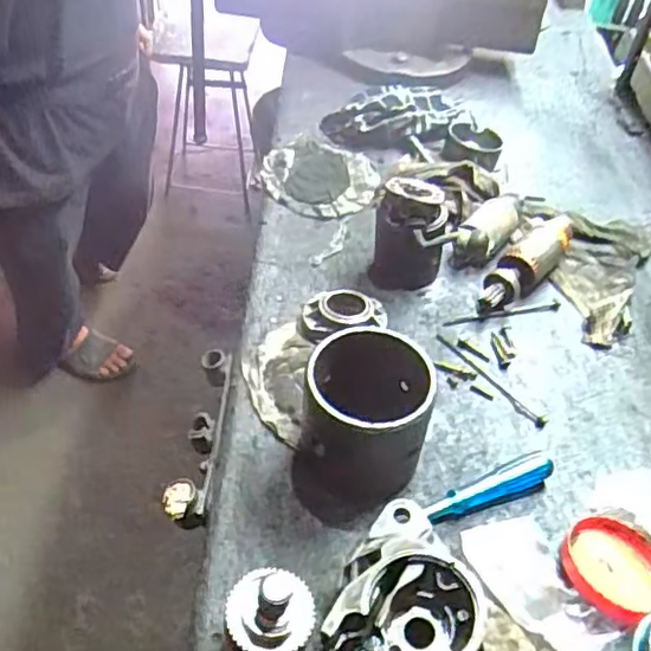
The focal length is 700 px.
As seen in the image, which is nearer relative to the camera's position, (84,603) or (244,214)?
(84,603)

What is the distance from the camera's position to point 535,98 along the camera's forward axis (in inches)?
45.82

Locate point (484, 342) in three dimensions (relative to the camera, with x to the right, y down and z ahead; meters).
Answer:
(0.174, 0.019, 0.763)

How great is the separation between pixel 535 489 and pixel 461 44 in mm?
788

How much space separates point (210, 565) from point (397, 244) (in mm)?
401

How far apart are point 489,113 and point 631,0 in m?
0.243

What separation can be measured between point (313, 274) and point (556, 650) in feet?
1.557

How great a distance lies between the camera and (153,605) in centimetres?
135.6

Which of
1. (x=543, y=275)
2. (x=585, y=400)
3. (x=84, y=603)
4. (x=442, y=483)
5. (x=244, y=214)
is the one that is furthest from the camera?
(x=244, y=214)

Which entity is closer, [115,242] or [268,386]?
[268,386]

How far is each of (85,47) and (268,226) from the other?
390 millimetres

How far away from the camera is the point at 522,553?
58.8cm

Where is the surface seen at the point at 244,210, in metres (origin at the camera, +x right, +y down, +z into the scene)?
(-0.247, -0.351, 2.123)

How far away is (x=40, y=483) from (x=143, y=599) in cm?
34.0

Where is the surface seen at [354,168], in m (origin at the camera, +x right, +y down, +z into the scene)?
(0.040, -0.219, 0.973)

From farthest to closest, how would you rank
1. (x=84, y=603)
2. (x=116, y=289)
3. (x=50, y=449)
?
1. (x=116, y=289)
2. (x=50, y=449)
3. (x=84, y=603)

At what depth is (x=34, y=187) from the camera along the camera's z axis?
3.474ft

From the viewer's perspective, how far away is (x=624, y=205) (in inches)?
38.25

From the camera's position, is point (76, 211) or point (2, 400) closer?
point (76, 211)

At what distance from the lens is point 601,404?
72.7 centimetres

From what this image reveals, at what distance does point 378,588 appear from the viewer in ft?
1.572

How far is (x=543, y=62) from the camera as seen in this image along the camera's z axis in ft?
4.017

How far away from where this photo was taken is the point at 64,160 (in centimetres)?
105.9
